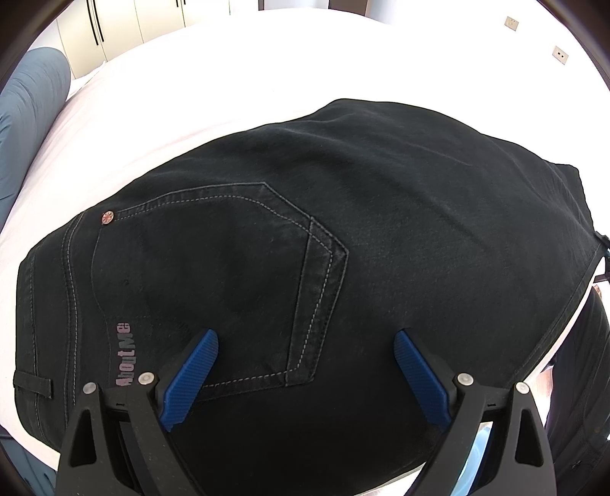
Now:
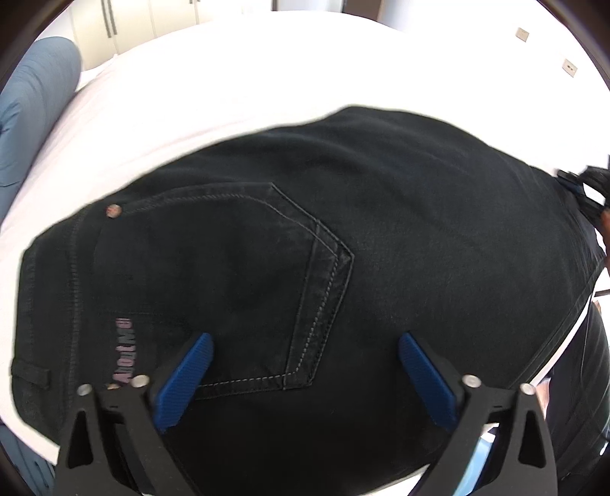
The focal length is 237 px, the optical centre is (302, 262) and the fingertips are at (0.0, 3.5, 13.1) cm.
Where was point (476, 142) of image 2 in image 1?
[468, 130]
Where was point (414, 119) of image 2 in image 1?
[402, 109]
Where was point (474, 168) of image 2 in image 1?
[468, 157]
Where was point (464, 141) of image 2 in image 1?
[455, 129]
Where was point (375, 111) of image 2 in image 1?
[364, 104]
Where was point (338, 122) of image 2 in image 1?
[327, 117]
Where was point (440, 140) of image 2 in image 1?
[430, 130]
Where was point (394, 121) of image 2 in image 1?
[383, 113]
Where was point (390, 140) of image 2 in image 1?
[379, 133]
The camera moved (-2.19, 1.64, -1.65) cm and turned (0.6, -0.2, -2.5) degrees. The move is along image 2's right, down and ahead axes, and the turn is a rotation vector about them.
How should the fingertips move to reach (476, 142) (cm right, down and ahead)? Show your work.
In image 1: (468, 130)
Lens distortion: too large to triangulate
Depth by eye: about 15.1 cm
Right of the camera: about 15.9 cm
Down from the camera: about -10.9 cm
Offset = (right, down, depth) - fingertips = (15.9, -10.9, 15.1) - (0.0, 3.5, 13.1) = (15.9, -14.4, 2.0) cm
Between the fingers? no
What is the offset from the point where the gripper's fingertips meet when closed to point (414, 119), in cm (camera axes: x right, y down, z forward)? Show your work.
In image 1: (402, 109)
Lens distortion: too large to triangulate
Depth by eye: about 15.5 cm
Right of the camera: about 9.3 cm
Down from the camera: about -12.0 cm
Offset = (right, down, depth) - fingertips = (9.3, -12.0, 15.5) - (0.0, 3.5, 13.1) = (9.3, -15.5, 2.4) cm
Between the fingers? no
